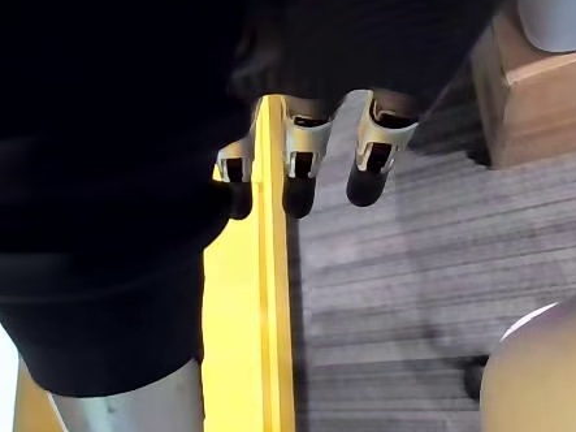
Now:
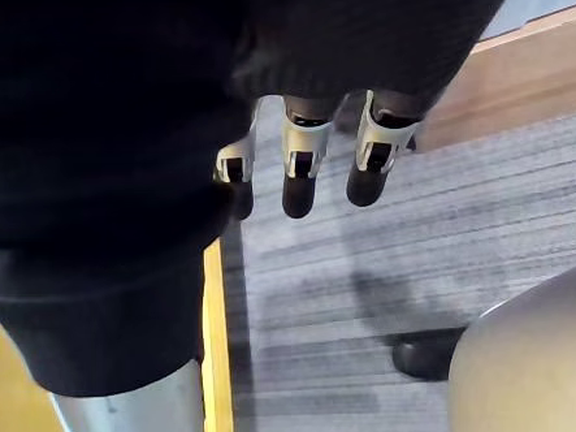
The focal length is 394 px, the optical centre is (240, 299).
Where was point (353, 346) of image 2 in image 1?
[418, 367]
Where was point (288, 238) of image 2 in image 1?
[350, 253]
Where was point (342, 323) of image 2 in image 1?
[407, 342]
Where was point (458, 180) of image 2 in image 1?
[537, 196]
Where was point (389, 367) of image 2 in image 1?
[459, 392]
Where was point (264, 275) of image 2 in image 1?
[323, 290]
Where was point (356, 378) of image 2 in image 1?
[423, 401]
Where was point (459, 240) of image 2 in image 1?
[540, 259]
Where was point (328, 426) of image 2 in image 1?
out of view
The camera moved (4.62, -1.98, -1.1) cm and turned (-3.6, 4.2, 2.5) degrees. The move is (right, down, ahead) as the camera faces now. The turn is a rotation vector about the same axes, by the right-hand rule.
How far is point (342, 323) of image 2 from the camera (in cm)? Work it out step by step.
In image 1: (407, 342)
Lens distortion: small
With the camera's turn undone = (407, 342) rotated by (3.6, -4.2, -2.5) degrees = (374, 310)
Parallax in x = 374 - 342 = 32 px
Pixels from centre = 374 - 240 = 134 px
Depth = (focal length × move right - pixels from centre × move ahead) / parallax = (394 × 4.62 - 134 × (-1.1)) / 32 = (1820.28 - (-147.4)) / 32 = 1967.68 / 32 = 61.5 cm
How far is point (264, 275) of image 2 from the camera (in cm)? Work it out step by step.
In image 1: (323, 290)
Lens distortion: small
With the camera's turn undone = (323, 290) rotated by (3.6, -4.2, -2.5) degrees = (292, 262)
Parallax in x = 292 - 264 = 28 px
Pixels from centre = 292 - 240 = 52 px
Depth = (focal length × move right - pixels from centre × move ahead) / parallax = (394 × 4.62 - 52 × (-1.1)) / 28 = (1820.28 - (-57.2)) / 28 = 1877.48 / 28 = 67.1 cm
